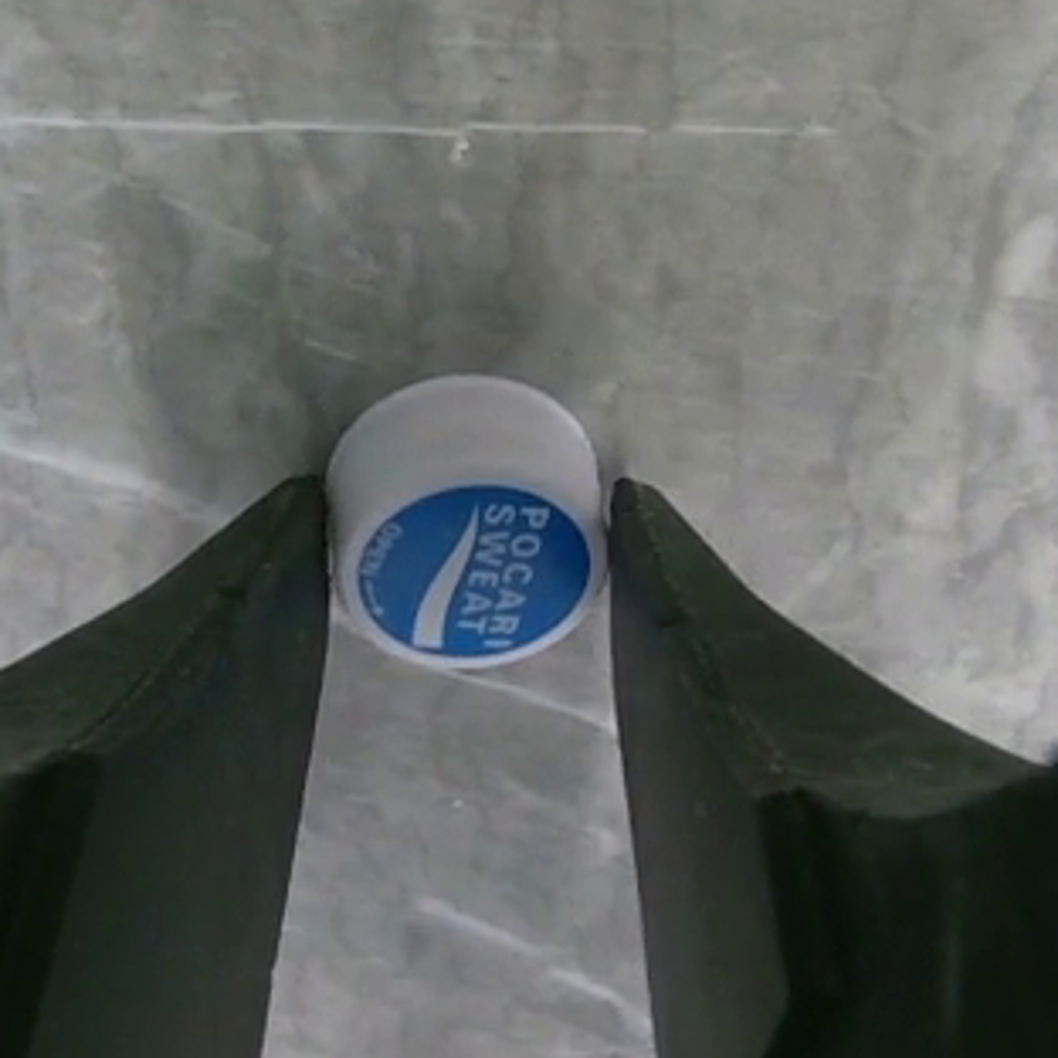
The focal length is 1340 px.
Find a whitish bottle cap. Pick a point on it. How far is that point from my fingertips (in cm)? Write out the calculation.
Where the fingertips would meet: pixel (462, 514), depth ~ 14.9 cm
Whitish bottle cap: pixel (466, 493), depth ~ 13.4 cm
Forward = object depth - fingertip depth = 13.4 - 14.9 = -1.5 cm
Right of the fingertips ~ 0.1 cm
Down from the fingertips ~ -0.4 cm
Distance = sqrt(forward**2 + right**2 + down**2) = sqrt((-1.5)**2 + 0.1**2 + (-0.4)**2) = 1.6 cm
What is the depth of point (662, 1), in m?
0.123
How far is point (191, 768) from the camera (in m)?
0.089
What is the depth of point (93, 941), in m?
0.070
